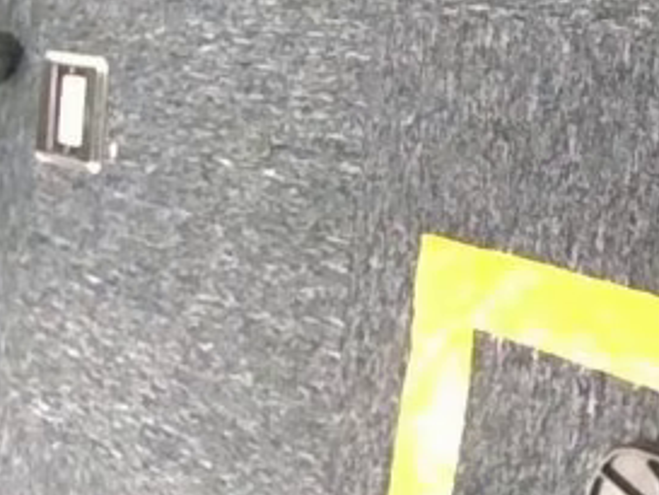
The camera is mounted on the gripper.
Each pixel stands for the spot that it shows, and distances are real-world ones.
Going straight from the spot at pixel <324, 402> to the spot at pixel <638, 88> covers 357 millimetres.
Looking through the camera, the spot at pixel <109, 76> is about 979 millimetres away.
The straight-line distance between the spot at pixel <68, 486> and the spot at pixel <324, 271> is 408 millimetres.
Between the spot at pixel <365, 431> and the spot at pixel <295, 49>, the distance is 296 millimetres.
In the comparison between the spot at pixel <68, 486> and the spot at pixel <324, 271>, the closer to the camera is the spot at pixel <324, 271>.
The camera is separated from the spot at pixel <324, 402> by 828 millimetres.
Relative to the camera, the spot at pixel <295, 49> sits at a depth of 816 millimetres.
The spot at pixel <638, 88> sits 614 millimetres from the camera.
